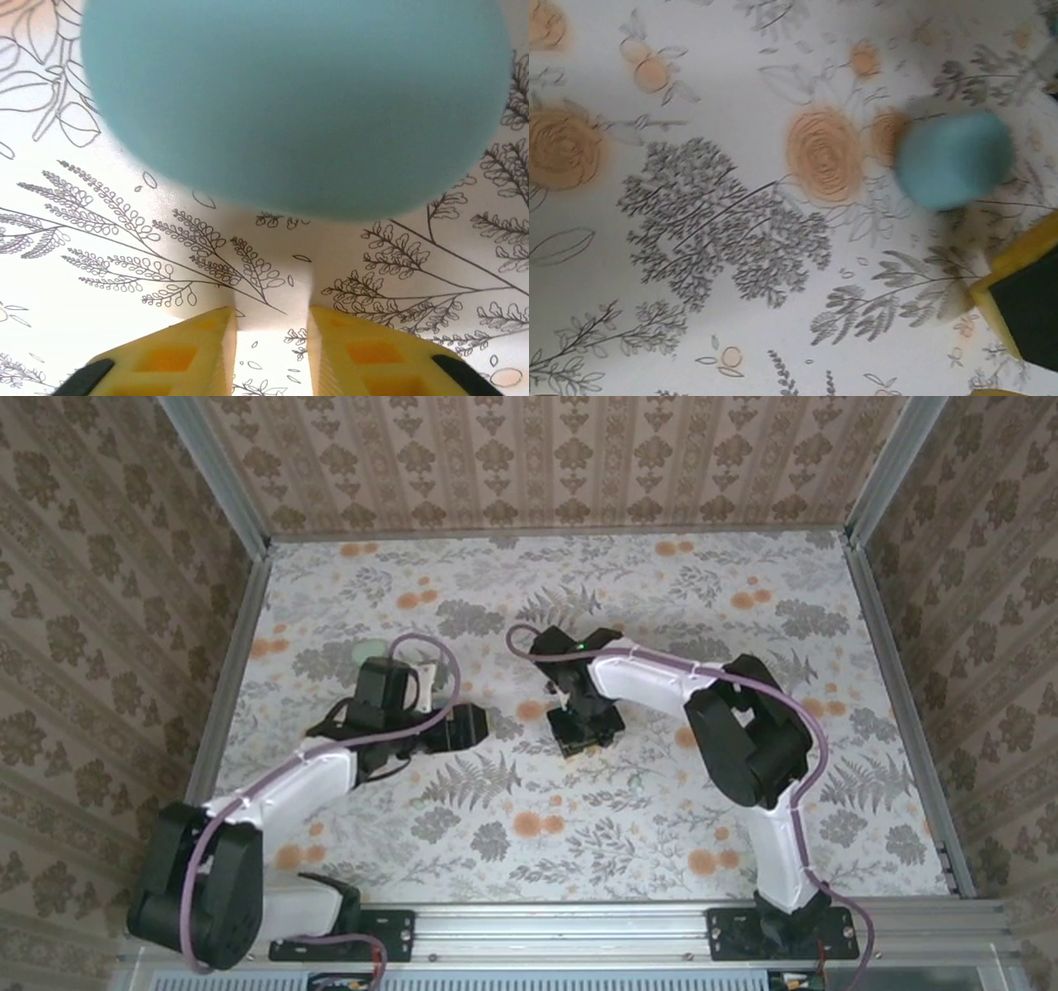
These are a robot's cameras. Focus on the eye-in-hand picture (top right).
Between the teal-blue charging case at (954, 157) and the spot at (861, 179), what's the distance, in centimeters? distance from the teal-blue charging case at (954, 157) to the spot at (861, 179) is roughly 3.9 cm
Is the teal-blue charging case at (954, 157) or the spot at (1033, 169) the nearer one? Weighing the teal-blue charging case at (954, 157) against the spot at (1033, 169) for camera distance, the nearer is the teal-blue charging case at (954, 157).
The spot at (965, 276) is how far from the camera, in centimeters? From where the picture was taken, the spot at (965, 276) is about 24.5 cm away.
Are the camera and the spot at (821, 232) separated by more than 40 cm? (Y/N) N
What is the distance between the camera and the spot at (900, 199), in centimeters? The spot at (900, 199) is at a depth of 22.9 cm.
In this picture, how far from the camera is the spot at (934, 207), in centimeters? In camera coordinates, the spot at (934, 207) has a depth of 23.4 cm.
